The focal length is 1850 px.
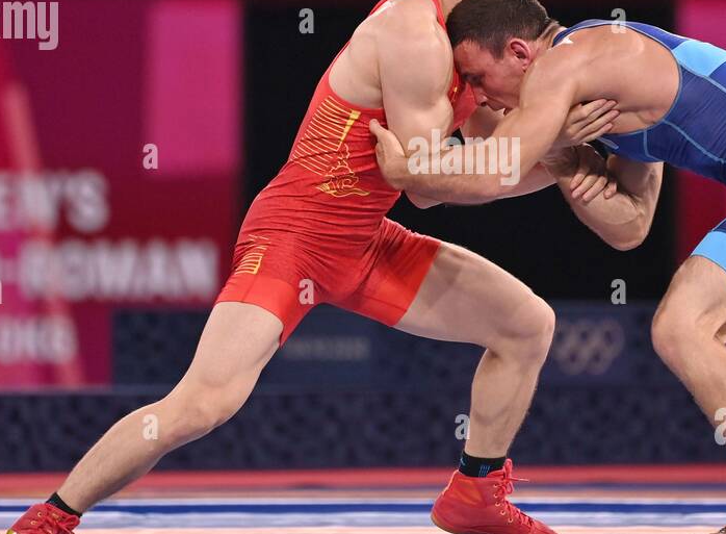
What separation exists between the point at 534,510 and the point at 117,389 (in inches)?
77.8

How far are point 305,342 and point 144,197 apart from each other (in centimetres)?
165

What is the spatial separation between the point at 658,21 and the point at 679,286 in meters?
5.08

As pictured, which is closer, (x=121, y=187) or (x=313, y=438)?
(x=313, y=438)

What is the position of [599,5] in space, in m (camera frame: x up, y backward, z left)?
(1.27, -8.94, -1.15)

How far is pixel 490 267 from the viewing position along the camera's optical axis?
443 centimetres

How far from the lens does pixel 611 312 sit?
7183 millimetres

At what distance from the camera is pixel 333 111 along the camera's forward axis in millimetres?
4298

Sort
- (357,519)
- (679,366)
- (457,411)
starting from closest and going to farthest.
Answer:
(679,366)
(357,519)
(457,411)

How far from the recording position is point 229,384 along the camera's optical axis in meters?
4.08

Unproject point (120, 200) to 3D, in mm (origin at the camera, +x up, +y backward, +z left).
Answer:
(304, -8497, 1104)

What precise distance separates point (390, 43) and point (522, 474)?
3.23 metres

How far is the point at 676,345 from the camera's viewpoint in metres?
3.89

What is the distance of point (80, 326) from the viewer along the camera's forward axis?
845cm

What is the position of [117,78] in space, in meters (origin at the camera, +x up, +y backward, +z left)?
(0.86, -8.46, 1.12)

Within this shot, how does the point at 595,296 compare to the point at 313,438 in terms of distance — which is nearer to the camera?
the point at 313,438

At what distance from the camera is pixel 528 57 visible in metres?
4.16

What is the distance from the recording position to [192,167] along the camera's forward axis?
8490mm

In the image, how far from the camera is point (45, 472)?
6.98m

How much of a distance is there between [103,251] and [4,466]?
67.1 inches

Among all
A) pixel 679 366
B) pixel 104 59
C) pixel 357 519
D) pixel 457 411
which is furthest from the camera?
pixel 104 59

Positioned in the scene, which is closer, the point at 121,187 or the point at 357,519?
the point at 357,519

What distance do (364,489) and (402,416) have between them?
57cm
